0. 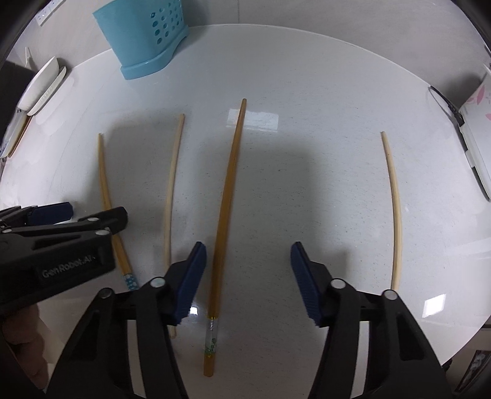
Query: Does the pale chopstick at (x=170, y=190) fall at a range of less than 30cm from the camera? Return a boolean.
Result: True
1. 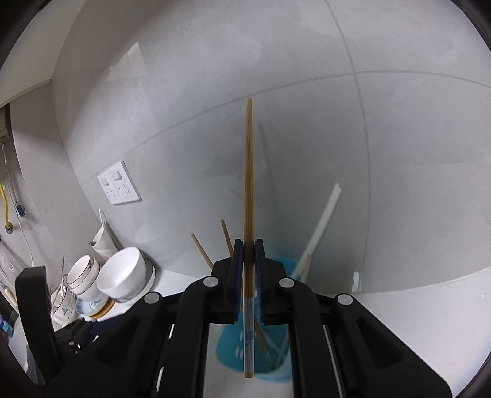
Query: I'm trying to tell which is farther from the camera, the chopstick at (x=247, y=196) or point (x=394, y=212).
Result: point (x=394, y=212)
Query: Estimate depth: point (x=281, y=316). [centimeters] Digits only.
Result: 6.6
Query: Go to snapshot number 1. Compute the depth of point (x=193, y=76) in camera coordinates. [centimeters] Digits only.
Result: 17.6
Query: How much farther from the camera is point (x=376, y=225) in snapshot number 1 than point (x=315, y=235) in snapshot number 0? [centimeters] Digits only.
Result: 6.1
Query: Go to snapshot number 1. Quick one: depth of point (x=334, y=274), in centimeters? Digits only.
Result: 26.0
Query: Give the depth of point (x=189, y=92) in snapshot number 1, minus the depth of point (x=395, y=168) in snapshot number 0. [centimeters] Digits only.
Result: 4.0
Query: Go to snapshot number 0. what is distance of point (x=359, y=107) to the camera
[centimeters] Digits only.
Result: 17.0
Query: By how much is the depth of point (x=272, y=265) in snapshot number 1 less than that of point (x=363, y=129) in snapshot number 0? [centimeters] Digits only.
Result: 6.5
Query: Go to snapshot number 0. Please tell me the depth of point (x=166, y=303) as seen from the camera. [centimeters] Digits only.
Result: 6.6
